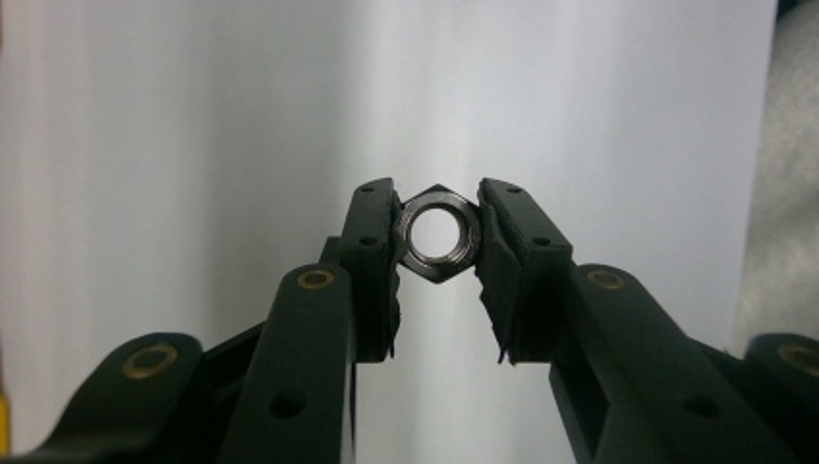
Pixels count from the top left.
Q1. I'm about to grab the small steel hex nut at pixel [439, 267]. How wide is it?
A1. Roughly 1.9 cm.

